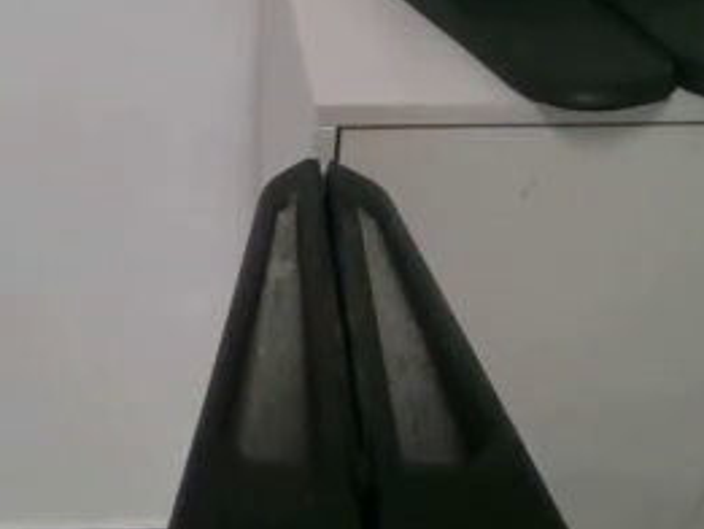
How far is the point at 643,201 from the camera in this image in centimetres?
33.1

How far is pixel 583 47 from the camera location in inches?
12.17

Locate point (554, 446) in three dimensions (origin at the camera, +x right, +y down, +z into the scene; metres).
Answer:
(0.091, 0.083, 0.422)

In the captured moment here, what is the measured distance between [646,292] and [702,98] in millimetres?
85

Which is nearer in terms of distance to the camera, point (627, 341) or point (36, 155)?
point (627, 341)

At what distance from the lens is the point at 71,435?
27.25 inches

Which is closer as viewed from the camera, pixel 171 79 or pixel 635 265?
pixel 635 265

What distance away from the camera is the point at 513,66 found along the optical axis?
0.297 m

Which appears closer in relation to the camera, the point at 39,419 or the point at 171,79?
the point at 171,79

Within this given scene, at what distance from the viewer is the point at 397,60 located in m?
0.308

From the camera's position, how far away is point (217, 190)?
56.9 cm

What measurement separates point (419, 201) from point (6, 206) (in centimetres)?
34.7

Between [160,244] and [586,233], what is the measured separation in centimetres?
33.2

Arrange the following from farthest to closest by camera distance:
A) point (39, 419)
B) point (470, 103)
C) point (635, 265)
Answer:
point (39, 419)
point (635, 265)
point (470, 103)

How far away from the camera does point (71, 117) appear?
52.0cm

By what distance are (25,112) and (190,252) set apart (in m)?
0.147

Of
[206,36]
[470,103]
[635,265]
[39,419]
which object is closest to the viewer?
[470,103]

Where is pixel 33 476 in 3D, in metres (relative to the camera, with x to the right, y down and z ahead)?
(-0.268, 0.177, 0.715)

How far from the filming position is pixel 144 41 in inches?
19.66

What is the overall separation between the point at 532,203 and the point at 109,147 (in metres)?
0.310

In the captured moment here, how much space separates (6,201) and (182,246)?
12.0 centimetres

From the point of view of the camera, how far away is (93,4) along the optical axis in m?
0.481

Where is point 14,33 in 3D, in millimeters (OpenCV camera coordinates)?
(-196, -134, 483)
